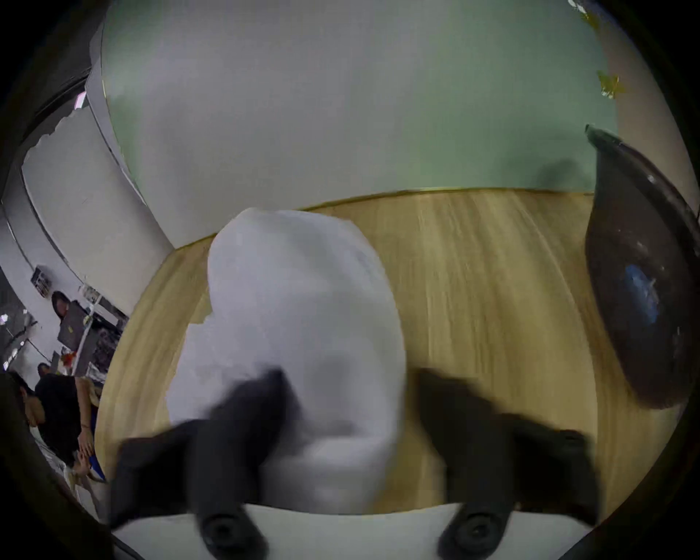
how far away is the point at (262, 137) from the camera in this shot ~27 centimetres.
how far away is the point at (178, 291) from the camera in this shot ~34 centimetres.
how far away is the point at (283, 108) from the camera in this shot ~23 centimetres.
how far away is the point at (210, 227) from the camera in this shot ~42 centimetres.
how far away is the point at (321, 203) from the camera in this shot ~35 centimetres.
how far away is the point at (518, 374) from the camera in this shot ~12 centimetres.
